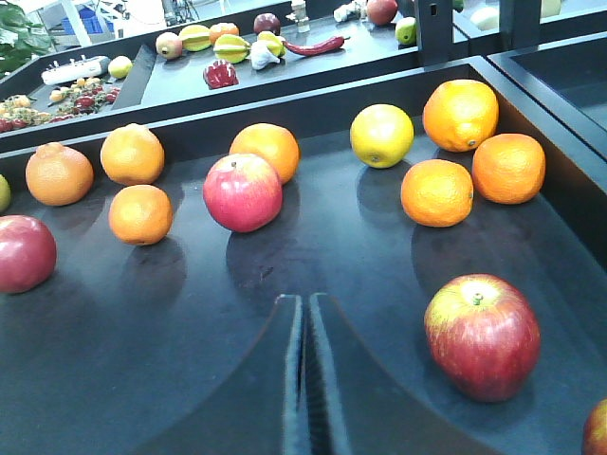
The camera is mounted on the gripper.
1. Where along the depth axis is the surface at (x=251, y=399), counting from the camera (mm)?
Depth: 72 mm.
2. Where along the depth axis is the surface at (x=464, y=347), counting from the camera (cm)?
About 31.2 cm.
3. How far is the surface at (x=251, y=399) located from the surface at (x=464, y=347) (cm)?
I get 27.2 cm.
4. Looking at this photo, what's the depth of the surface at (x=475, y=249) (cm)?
I'd say 48.3 cm.
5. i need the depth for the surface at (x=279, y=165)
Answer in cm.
The depth is 63.0 cm.
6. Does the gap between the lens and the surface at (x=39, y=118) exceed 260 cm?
no
